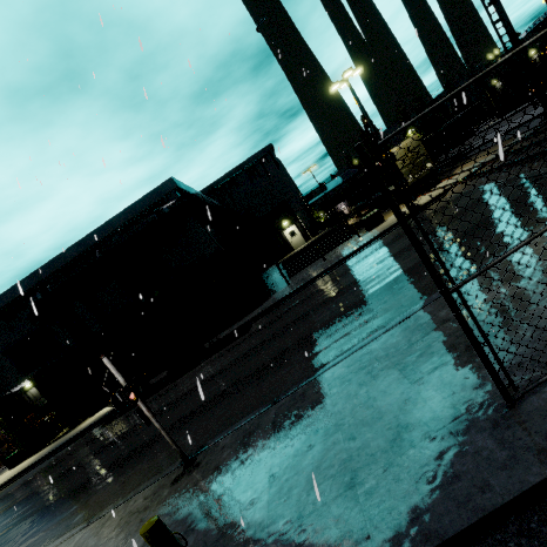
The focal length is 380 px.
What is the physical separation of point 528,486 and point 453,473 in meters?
0.71

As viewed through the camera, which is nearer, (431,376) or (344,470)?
(344,470)

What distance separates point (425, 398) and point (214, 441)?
5.15 meters

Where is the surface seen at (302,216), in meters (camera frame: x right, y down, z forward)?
(3.35, -6.02, 41.22)

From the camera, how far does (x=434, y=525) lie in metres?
2.98

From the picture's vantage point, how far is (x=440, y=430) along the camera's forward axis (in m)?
3.99

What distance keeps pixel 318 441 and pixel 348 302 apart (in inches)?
327

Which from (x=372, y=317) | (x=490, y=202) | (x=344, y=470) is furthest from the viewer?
(x=490, y=202)

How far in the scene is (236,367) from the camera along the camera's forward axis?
1488 cm

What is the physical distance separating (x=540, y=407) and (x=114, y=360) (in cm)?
760

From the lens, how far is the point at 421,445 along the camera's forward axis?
13.0 feet

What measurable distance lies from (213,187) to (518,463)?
185ft

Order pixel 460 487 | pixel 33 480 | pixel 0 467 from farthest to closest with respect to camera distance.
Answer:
pixel 0 467 → pixel 33 480 → pixel 460 487

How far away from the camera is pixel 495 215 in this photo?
38.2 ft

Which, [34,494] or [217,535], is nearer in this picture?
[217,535]

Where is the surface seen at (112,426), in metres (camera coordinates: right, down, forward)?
(-8.61, 8.37, 20.73)

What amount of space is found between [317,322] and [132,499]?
774cm

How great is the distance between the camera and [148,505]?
7.29m

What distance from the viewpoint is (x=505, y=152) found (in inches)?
875

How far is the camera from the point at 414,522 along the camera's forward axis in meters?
3.13

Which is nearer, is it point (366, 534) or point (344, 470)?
point (366, 534)

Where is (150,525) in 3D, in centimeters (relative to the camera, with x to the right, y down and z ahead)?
(-118, 247, 362)

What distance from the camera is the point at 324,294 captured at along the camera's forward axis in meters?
17.6
